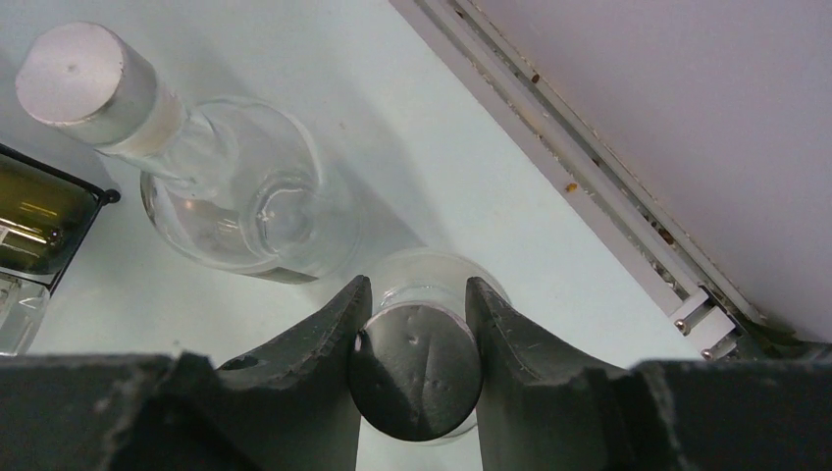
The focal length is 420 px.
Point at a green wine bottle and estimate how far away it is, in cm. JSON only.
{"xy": [47, 206], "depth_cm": 29.5}
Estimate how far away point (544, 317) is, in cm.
32.8
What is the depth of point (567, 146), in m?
0.372
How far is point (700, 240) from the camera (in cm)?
37.5
